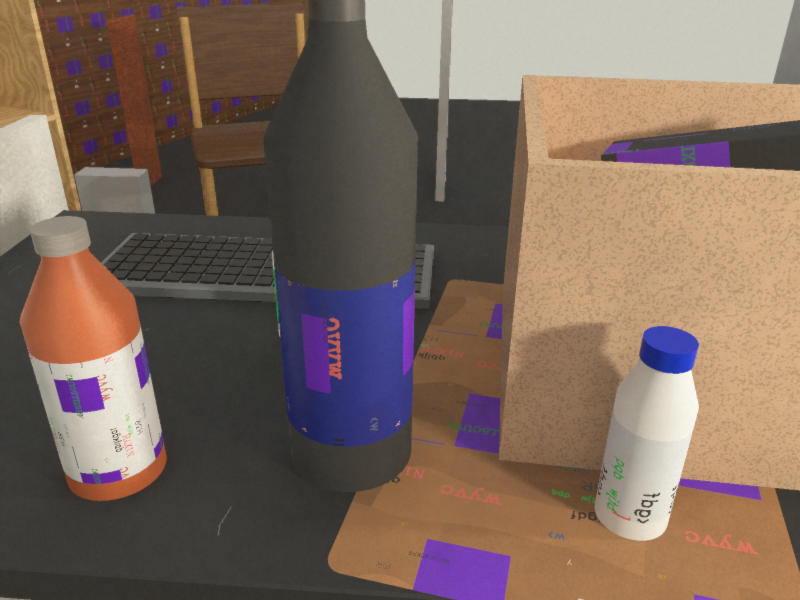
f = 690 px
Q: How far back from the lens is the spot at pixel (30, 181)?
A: about 84.4cm
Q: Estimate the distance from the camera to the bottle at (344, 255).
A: about 38.6cm
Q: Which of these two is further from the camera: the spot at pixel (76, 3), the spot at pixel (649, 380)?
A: the spot at pixel (76, 3)
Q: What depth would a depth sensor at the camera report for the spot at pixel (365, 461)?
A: about 46.1cm
